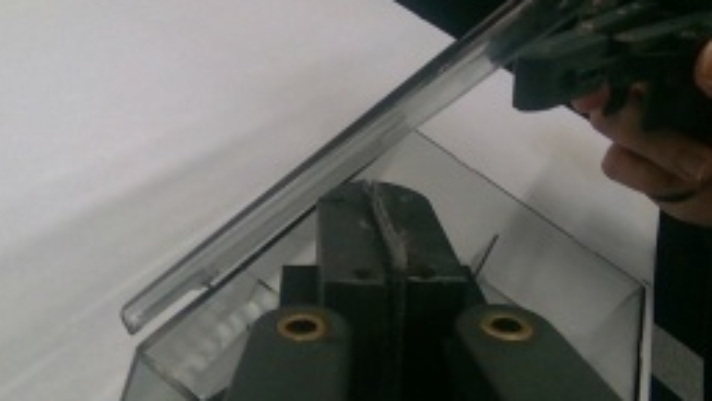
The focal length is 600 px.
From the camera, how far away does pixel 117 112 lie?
0.874 ft

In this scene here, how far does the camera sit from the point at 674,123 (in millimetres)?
296

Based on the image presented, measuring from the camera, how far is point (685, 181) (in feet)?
1.017

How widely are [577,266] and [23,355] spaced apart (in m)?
0.227

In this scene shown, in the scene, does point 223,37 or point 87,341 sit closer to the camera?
point 87,341

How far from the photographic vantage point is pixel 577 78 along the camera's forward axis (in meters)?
0.245

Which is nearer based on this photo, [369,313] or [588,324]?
[369,313]

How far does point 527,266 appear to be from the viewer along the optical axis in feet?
0.920

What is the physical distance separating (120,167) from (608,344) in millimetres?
229

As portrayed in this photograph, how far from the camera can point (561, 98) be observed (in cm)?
24.5

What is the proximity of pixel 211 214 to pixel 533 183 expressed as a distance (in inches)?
9.20

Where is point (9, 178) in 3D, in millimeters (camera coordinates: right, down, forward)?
(-127, -8, 209)

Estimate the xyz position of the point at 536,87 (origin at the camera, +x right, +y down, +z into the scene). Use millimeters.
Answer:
(69, -44, 243)

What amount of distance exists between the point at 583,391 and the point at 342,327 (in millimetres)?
28

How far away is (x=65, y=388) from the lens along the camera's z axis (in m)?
0.161

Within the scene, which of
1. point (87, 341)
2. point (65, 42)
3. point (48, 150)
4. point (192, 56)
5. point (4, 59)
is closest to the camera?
point (87, 341)

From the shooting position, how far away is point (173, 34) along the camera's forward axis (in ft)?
1.124

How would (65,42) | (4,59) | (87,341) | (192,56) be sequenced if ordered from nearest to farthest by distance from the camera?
(87,341)
(4,59)
(65,42)
(192,56)

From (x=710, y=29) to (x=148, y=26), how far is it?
273 millimetres

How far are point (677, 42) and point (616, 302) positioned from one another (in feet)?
0.372

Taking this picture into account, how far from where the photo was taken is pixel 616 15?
0.898ft

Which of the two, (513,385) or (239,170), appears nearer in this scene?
(513,385)

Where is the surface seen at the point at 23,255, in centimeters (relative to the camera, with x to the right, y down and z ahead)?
(-10.9, 1.8, 18.7)
